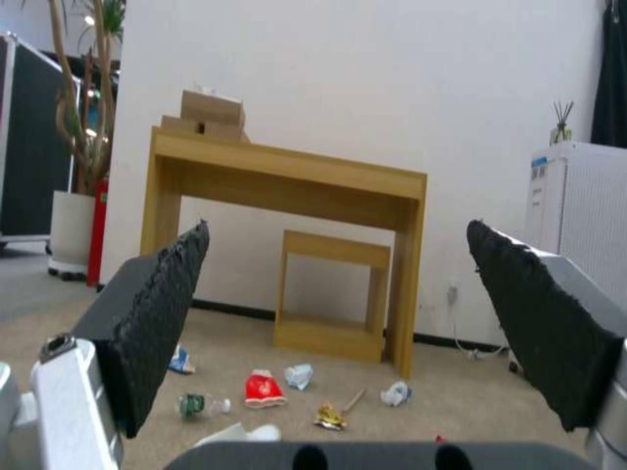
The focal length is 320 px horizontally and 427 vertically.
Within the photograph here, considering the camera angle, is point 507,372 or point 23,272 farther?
point 23,272

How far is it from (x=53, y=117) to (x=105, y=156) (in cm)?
92.0

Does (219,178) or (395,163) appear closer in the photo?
(219,178)

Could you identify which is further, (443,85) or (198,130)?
(443,85)

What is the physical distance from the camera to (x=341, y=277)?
7.078 ft

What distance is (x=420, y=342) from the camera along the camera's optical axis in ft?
7.139

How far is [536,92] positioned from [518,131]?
0.811 feet

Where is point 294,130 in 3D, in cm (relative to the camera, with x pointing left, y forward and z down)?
(13.0, 214.6, -51.9)

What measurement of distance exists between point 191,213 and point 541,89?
253.8cm

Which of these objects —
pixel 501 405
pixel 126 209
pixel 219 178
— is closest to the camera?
pixel 501 405

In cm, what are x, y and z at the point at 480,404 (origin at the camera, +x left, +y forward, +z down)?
(-73.8, 138.8, 57.5)

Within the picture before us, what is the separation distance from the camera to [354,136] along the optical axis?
85.13 inches

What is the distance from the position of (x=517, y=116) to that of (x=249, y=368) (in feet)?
7.179

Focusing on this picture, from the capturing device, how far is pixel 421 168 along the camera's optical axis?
2.179 metres

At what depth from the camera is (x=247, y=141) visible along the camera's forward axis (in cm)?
165.3

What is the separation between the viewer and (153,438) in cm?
87.0

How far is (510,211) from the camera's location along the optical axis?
2.218 metres

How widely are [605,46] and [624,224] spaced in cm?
122.9

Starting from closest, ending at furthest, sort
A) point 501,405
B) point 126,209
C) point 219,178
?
point 501,405 < point 219,178 < point 126,209

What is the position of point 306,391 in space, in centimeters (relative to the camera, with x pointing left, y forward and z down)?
(2.9, 125.3, 47.6)

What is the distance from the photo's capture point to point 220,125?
1.543 m

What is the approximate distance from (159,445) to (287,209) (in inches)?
46.28

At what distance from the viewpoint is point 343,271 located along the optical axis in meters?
2.158
